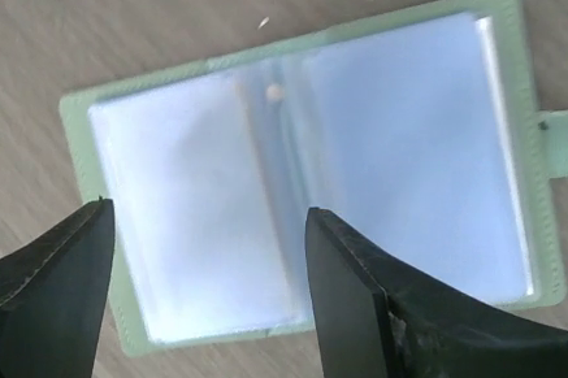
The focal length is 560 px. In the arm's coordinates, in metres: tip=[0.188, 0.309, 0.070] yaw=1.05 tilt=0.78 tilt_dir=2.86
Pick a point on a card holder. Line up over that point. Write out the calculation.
Card holder: at (403, 138)
Going straight down, the gripper lands at: (238, 182)
Gap right in the picture ≈ 0.055 m
Gap up in the picture ≈ 0.017 m
Picture right, in the arm's axes = (cos(yaw), sin(yaw)) = (cos(1.05), sin(1.05)) = (0.498, 0.867)
Picture up, in the arm's axes = (-sin(yaw), cos(yaw)) = (-0.867, 0.498)
Move = gap right · picture right + gap up · picture up = 0.055 · (0.498, 0.867) + 0.017 · (-0.867, 0.498) = (0.013, 0.056) m
Target = tip + move = (0.188, 0.309) + (0.013, 0.056) = (0.201, 0.365) m
Distance to move = √(0.013² + 0.056²) = 0.057 m
Lined up already (within 0.02 m)? 0.057 ≥ 0.02, so no
